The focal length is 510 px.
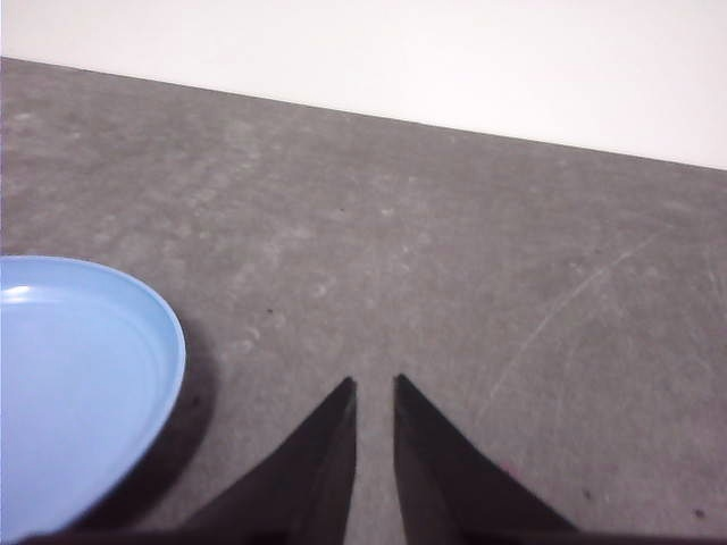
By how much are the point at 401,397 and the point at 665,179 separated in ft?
2.034

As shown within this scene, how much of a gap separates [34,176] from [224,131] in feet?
0.659

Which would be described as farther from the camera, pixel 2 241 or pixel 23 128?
pixel 23 128

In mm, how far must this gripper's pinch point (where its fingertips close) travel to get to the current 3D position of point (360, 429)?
147

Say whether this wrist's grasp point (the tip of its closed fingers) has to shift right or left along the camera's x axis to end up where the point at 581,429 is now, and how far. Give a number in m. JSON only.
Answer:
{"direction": "right", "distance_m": 0.111}

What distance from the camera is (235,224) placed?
414 millimetres

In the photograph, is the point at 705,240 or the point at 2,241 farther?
the point at 705,240

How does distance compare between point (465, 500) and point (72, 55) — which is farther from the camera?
point (72, 55)

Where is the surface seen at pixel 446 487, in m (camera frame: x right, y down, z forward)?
(0.011, 0.032, 0.075)

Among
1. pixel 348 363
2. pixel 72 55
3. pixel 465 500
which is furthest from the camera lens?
pixel 72 55

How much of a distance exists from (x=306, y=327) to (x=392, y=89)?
436mm

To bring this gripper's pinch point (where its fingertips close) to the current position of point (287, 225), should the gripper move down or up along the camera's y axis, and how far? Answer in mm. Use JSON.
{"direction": "up", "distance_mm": 67}

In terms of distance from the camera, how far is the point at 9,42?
2.308ft

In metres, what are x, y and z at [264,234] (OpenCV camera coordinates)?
(-0.086, -0.029, 0.406)

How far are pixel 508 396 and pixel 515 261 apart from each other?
5.94 inches

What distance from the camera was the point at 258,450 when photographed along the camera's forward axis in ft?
0.801

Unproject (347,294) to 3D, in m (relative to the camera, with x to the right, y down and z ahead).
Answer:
(-0.018, 0.016, 0.354)

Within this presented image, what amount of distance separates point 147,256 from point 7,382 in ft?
0.424

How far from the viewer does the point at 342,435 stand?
9.5 centimetres

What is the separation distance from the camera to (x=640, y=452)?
10.59 inches

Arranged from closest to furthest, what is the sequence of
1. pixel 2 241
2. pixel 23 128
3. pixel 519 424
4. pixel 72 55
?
1. pixel 519 424
2. pixel 2 241
3. pixel 23 128
4. pixel 72 55

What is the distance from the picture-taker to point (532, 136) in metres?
0.662

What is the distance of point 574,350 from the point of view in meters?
0.332

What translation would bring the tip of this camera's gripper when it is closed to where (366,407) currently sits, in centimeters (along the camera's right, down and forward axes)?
(-0.4, 4.3, 15.0)

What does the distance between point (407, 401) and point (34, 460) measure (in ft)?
0.662

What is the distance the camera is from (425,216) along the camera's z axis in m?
0.464

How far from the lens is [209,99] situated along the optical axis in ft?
2.188
